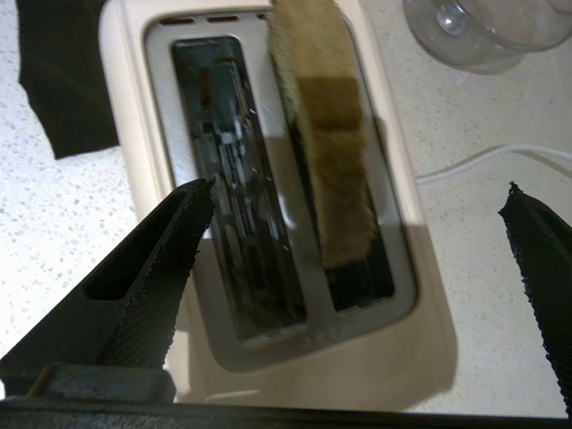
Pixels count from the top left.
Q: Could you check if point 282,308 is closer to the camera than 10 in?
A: yes
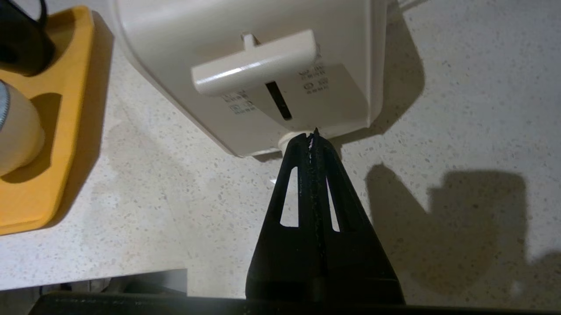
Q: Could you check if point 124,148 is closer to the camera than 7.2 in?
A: no
